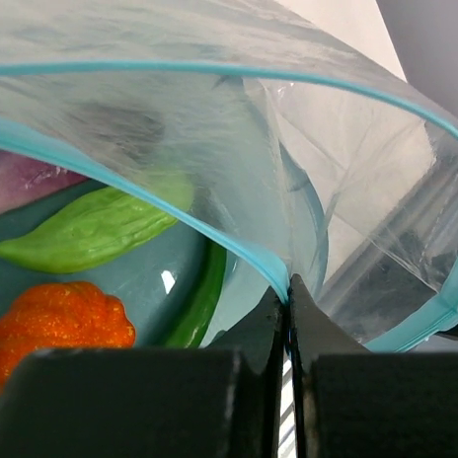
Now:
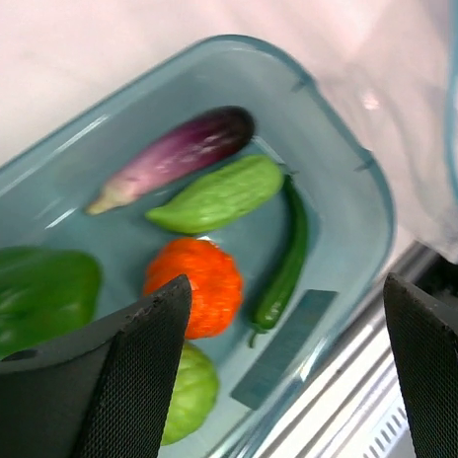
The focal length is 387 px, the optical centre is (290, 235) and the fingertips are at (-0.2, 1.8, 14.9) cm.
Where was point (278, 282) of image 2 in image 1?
[183, 327]
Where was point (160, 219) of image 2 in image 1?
[16, 256]
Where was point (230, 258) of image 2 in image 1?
[119, 305]
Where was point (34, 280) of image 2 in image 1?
out of view
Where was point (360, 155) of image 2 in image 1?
[294, 174]
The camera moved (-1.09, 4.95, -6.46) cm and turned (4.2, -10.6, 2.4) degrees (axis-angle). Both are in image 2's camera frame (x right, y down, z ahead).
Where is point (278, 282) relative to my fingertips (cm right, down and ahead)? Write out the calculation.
Match in image 1: (183, 327)
Lens distortion: small
Without the rotation = (183, 327) rotated by (-4.2, 10.6, -2.4) degrees = (260, 357)
Shift in y = 357 - 282 = 75 px
Pixels from centre = 357 - 235 = 122 px
Depth = (focal length * move down - pixels from centre * move ahead) / shift = (387 * 4.95 - 122 * (-6.46)) / 75 = (1915.65 - (-788.12)) / 75 = 2703.77 / 75 = 36.1 cm
Right of the camera = (x - centre x) * depth / focal length = (278 - 290) * 36.1 / 387 = -1.1 cm
Down from the camera = (y - centre y) * depth / focal length = (282 - 235) * 36.1 / 387 = 4.4 cm
From the fingertips = (right, down, depth) - fingertips = (-1.1, 4.4, 36.1) - (-0.2, 1.8, 14.9) = (-0.9, 2.6, 21.2) cm
Is that point where the fingertips would close? no
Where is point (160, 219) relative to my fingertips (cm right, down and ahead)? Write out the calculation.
Match in image 1: (16, 256)
Lens distortion: small
Without the rotation = (16, 256) rotated by (-4.2, 10.6, -2.4) degrees = (112, 290)
Shift in y = 290 - 219 = 71 px
Pixels from centre = 290 - 235 = 55 px
Depth = (focal length * move down - pixels from centre * move ahead) / shift = (387 * 4.95 - 55 * (-6.46)) / 71 = (1915.65 - (-355.3)) / 71 = 2270.95 / 71 = 32.0 cm
Right of the camera = (x - centre x) * depth / focal length = (160 - 290) * 32.0 / 387 = -10.7 cm
Down from the camera = (y - centre y) * depth / focal length = (219 - 235) * 32.0 / 387 = -1.3 cm
From the fingertips = (right, down, depth) - fingertips = (-10.7, -1.3, 32.0) - (-0.2, 1.8, 14.9) = (-10.5, -3.1, 17.1) cm
Is that point where the fingertips would close? no
